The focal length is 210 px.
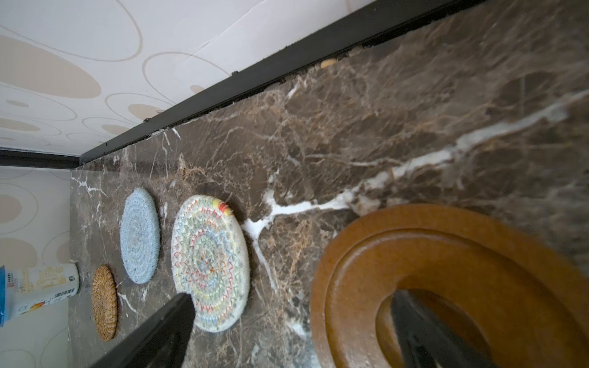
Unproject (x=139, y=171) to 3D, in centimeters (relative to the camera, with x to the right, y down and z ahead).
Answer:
(-20.2, -1.5, 27.1)

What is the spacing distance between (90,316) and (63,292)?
8.9cm

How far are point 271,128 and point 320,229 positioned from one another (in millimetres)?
74

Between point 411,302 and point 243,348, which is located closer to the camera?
point 411,302

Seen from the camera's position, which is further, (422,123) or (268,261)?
(268,261)

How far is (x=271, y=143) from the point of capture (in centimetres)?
14.7

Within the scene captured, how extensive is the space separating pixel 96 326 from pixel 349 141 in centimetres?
48.5

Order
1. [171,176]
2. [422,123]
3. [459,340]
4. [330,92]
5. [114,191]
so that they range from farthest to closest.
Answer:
1. [114,191]
2. [171,176]
3. [330,92]
4. [422,123]
5. [459,340]

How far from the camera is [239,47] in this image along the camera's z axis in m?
0.173

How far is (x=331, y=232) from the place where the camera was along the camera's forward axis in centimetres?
12.0

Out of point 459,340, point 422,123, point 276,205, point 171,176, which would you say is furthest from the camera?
point 171,176

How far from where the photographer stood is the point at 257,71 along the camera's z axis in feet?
0.578

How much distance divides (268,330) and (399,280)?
0.328 feet

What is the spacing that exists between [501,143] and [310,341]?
0.133 metres

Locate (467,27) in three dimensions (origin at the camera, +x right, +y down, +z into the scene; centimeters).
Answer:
(7.3, -6.2, 8.9)

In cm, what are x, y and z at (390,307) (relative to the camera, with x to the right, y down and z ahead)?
(4.3, 5.3, 9.5)

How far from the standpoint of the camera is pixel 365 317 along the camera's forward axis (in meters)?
0.099

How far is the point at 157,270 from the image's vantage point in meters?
0.239

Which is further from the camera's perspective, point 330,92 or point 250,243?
point 250,243

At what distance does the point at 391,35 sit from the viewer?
0.116 m

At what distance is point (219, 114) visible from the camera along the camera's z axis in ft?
0.594

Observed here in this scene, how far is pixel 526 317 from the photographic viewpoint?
0.229 ft

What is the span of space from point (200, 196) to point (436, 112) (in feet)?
0.571
